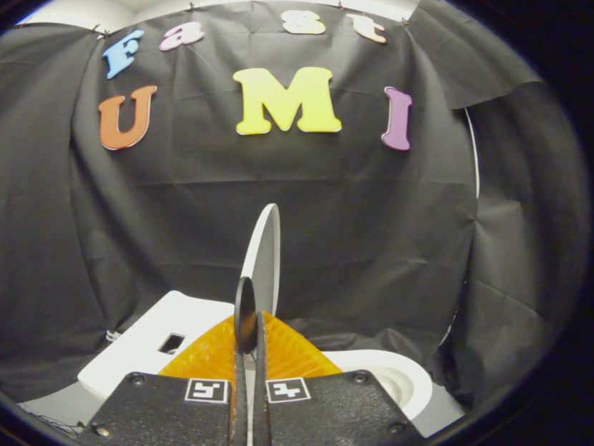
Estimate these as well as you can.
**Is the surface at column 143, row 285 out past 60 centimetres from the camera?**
Yes

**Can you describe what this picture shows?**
A wide-angle view from a gripper shows its fingers in front of some white objects, including a thin upright disc, with colourful letters spelling "Fast UMI" on a black backdrop.

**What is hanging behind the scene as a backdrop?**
A wrinkled black sheet hangs behind everything.

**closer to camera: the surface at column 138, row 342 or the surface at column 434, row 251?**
The surface at column 138, row 342

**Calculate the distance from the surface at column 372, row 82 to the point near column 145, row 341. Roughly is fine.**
Around 118 centimetres

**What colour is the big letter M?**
Yellow

